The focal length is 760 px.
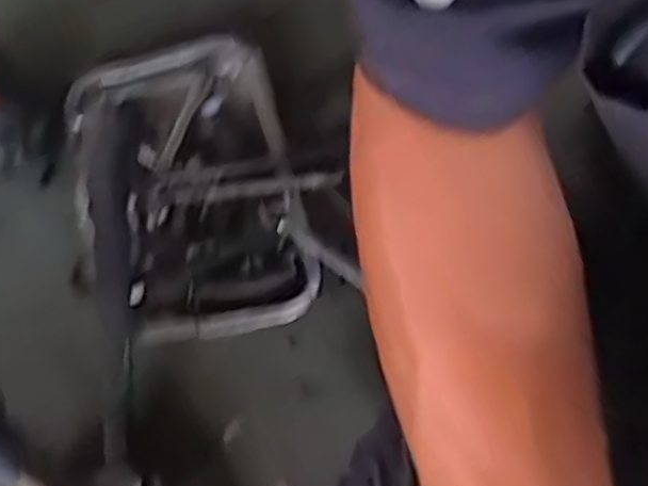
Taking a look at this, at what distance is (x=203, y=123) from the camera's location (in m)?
0.787

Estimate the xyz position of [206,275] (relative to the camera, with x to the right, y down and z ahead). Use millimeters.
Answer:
(-112, 31, 707)

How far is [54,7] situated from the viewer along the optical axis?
2.767 ft

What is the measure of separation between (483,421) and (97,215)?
1.787 ft

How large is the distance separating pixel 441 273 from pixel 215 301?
0.454m

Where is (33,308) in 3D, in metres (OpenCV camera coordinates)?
(-0.293, 0.066, 0.735)

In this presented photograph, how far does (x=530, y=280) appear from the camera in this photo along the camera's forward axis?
274 millimetres

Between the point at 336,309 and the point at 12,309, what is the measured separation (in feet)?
1.056

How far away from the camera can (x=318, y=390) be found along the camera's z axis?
69.7 cm

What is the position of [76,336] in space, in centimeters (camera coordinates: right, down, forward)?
(-25.3, 9.5, 74.6)

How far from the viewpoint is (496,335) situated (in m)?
0.265

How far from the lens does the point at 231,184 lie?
2.430 feet

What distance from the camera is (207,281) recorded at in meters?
0.704

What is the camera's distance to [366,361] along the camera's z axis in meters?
0.706

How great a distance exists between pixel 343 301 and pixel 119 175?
0.249 metres

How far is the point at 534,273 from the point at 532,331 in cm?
2.1

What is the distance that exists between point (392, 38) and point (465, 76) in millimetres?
29

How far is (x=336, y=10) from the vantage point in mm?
832
